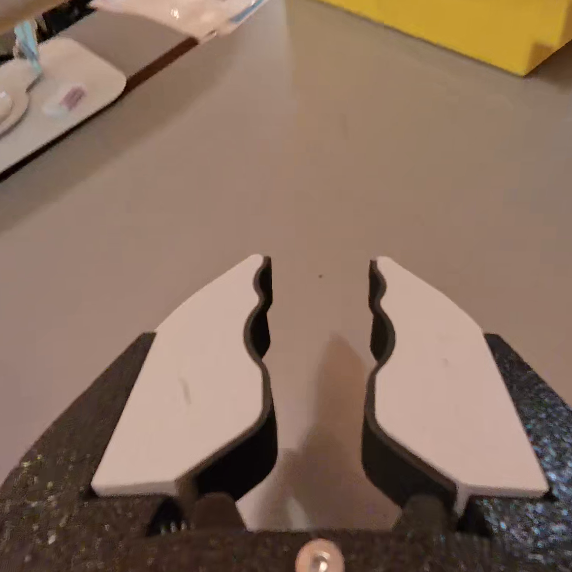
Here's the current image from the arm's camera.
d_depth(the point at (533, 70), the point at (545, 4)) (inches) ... 1.6
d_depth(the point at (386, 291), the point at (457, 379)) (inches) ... 1.1
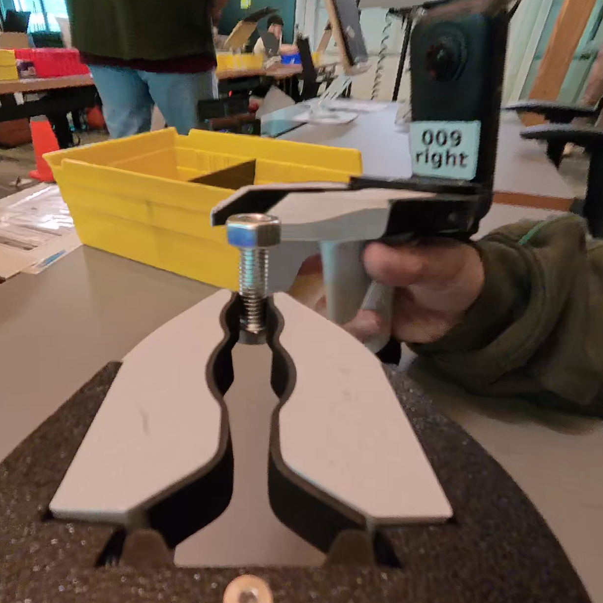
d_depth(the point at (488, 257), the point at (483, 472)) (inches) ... 7.0
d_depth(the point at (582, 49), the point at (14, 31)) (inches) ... 32.3
